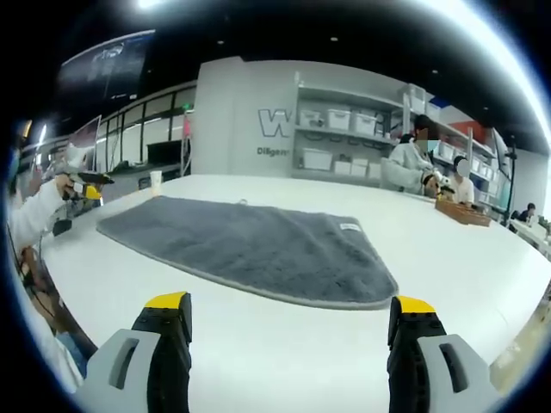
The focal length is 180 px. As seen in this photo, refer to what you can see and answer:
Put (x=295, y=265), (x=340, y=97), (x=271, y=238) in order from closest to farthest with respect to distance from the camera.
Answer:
(x=295, y=265) < (x=271, y=238) < (x=340, y=97)

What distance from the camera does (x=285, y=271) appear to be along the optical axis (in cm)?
25.9

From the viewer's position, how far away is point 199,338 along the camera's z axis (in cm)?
13.8

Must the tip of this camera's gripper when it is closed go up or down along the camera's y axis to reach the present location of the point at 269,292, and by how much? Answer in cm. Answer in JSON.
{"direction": "down", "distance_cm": 4.4}

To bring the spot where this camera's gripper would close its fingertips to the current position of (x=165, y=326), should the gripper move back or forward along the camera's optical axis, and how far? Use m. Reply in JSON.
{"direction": "back", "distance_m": 0.065}

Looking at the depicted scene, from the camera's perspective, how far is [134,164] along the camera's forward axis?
7.377 ft

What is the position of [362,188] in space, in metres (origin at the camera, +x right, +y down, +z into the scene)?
(0.490, -0.168, 1.080)

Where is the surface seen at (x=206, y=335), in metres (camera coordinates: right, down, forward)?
(-0.083, 0.126, 0.144)

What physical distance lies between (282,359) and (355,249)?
0.776ft

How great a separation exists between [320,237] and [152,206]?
0.533 m

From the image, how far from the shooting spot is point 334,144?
261.6 cm

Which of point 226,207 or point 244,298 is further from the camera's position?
point 226,207

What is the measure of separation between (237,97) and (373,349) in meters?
3.142

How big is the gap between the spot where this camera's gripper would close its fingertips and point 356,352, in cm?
10.4

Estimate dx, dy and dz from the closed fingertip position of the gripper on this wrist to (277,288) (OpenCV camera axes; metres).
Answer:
(-0.022, 0.042, 0.097)

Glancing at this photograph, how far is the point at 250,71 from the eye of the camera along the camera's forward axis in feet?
7.286

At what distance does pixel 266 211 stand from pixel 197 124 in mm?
2782

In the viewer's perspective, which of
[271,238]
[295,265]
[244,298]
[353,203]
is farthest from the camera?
[353,203]

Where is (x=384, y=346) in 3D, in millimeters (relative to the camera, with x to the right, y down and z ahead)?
(106, 142, 135)

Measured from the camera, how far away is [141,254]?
10.12 inches

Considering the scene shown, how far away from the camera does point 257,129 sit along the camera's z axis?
8.547 ft

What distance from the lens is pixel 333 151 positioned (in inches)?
104.58

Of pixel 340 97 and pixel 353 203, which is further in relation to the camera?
pixel 340 97

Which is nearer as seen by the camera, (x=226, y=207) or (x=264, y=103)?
(x=226, y=207)

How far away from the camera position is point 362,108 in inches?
93.00

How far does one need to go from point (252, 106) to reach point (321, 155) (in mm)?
1357

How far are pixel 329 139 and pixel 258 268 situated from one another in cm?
273.3
